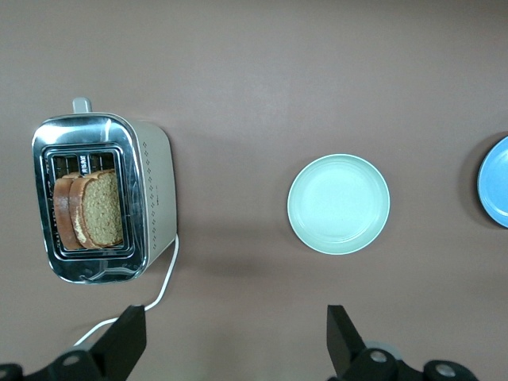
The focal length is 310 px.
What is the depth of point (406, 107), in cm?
59.1
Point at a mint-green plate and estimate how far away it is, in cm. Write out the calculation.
Location: (339, 194)
Opposite edges: (287, 204), (389, 204)
Span in pixels = 389 − 287 = 102 px
Real span ≈ 19.9 cm
Distance = focal length × real span ÷ span in pixels = 310 × 19.9 ÷ 102 = 60.5 cm
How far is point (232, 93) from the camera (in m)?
0.59
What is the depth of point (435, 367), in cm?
9.6
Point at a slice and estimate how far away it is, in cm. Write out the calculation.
Location: (94, 202)
Opposite edges: (91, 174), (99, 247)
Span in pixels = √((99 − 91)² + (247 − 174)²) = 73 px
Real span ≈ 10.1 cm
Distance = focal length × real span ÷ span in pixels = 310 × 10.1 ÷ 73 = 42.9 cm
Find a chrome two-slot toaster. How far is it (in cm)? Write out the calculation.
Location: (83, 143)
Opposite edges: (97, 112), (116, 281)
Span in pixels = √((116 − 97)² + (281 − 112)²) = 170 px
Real span ≈ 24.4 cm
Distance = focal length × real span ÷ span in pixels = 310 × 24.4 ÷ 170 = 44.5 cm
